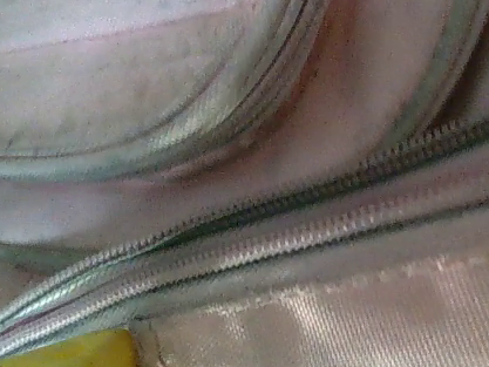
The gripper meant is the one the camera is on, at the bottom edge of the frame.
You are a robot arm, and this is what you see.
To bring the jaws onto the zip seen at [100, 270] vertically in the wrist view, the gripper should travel 9 millimeters up.
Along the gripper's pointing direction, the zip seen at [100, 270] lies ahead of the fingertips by 15 millimeters.
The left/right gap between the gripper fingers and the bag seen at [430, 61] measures 24 millimeters right.
